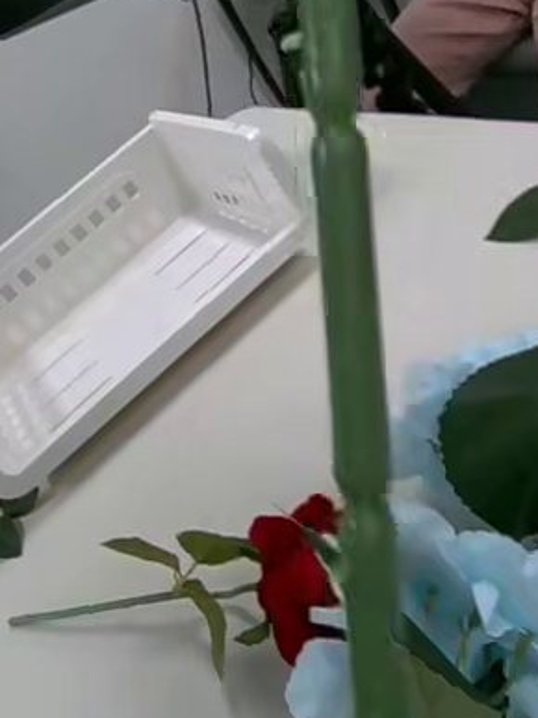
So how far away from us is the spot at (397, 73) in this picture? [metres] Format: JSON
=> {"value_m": 0.99}
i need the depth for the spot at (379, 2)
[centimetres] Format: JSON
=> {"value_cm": 175}
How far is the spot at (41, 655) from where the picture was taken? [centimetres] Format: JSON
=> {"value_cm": 50}
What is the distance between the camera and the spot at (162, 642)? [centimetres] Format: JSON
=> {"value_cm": 45}
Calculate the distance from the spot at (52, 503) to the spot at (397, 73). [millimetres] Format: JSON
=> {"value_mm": 737}
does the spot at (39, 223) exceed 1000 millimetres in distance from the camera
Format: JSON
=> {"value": false}
